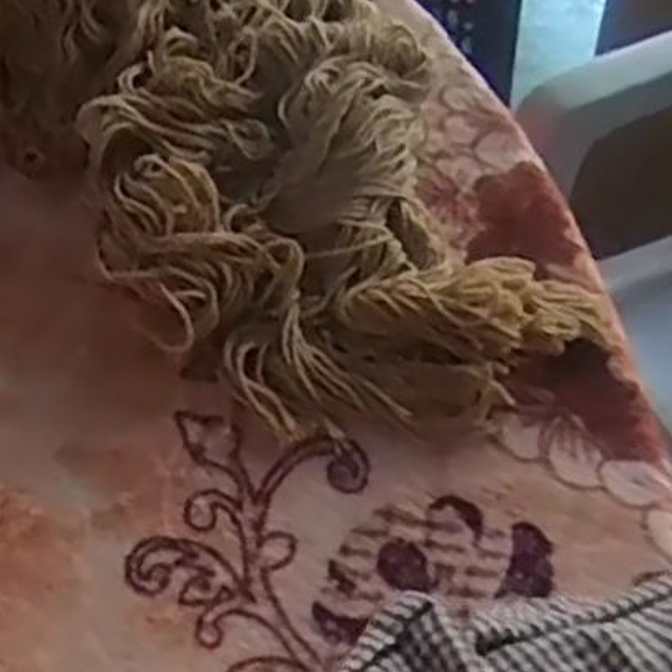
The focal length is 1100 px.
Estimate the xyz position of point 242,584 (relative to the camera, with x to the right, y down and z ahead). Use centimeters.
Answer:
(-3.3, 8.7, 38.9)

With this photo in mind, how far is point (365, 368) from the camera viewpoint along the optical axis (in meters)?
0.432

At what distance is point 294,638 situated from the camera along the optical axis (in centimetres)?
37.7

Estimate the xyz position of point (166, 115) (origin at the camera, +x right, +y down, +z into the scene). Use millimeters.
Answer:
(-73, -95, 471)

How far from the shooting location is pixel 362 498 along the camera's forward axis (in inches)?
16.09

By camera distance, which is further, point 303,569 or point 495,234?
point 495,234

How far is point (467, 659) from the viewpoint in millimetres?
291

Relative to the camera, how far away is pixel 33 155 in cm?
50.4

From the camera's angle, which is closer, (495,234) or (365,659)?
(365,659)

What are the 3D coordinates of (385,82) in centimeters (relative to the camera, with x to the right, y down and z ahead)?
(2.2, -11.2, 48.4)

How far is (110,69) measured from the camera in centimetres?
49.6

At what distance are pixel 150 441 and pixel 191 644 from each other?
82 mm

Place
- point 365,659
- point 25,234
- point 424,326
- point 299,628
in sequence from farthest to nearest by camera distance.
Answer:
1. point 25,234
2. point 424,326
3. point 299,628
4. point 365,659

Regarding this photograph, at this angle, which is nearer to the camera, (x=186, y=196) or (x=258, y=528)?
(x=258, y=528)

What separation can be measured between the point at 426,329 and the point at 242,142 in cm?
12.1

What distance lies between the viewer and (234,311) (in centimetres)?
44.0

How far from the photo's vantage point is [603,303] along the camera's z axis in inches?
18.10

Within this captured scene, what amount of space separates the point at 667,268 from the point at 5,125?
0.582 m

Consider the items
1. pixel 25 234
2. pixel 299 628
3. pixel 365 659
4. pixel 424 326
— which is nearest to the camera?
pixel 365 659

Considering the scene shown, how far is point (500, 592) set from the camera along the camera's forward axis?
15.30 inches

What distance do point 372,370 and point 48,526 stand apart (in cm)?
13.5

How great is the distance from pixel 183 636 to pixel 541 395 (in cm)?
16.4

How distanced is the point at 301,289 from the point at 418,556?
4.61 inches
